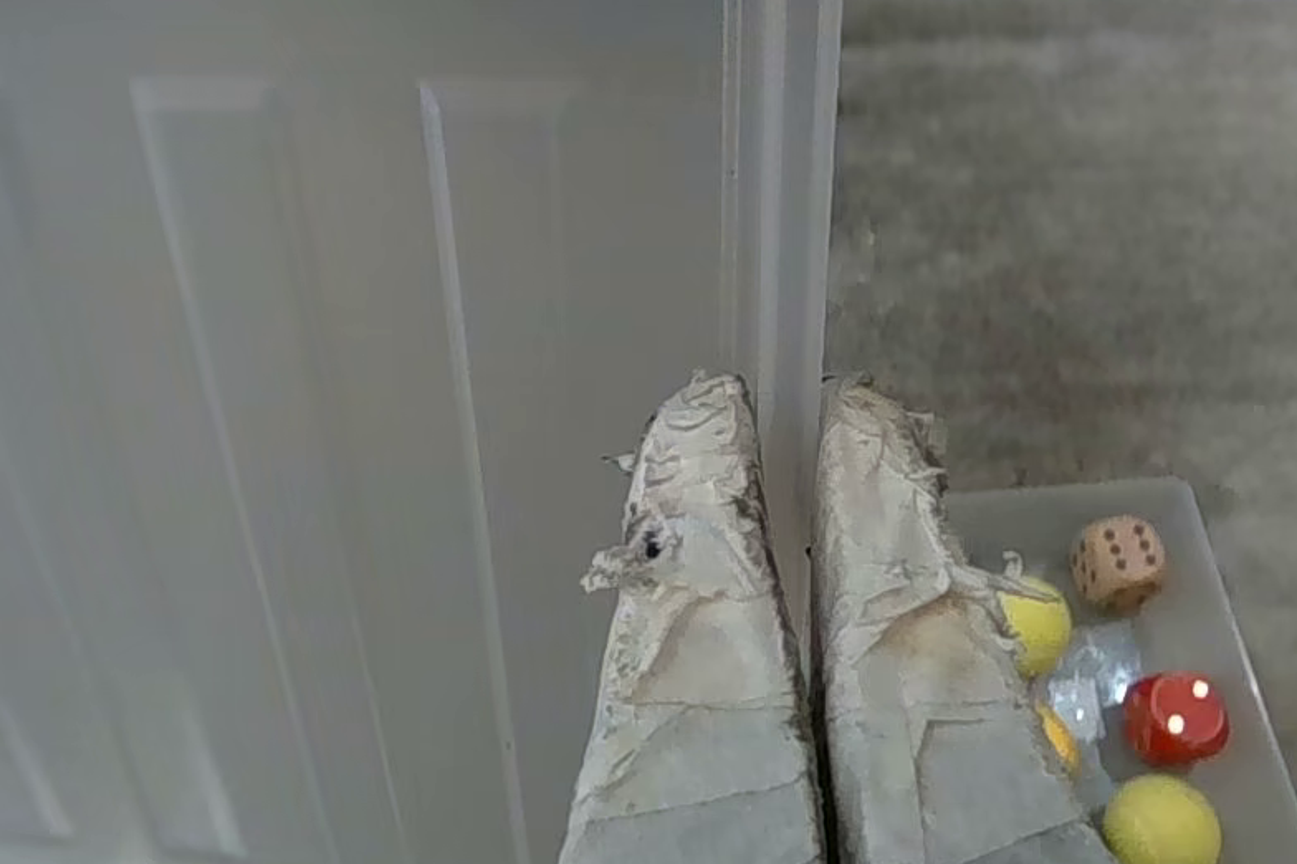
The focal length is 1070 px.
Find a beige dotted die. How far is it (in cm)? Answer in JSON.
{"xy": [1117, 560], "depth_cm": 70.9}
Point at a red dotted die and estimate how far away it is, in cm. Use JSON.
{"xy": [1177, 717], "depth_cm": 65.8}
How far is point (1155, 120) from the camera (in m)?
0.99
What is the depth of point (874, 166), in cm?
96.8
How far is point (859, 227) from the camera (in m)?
0.93
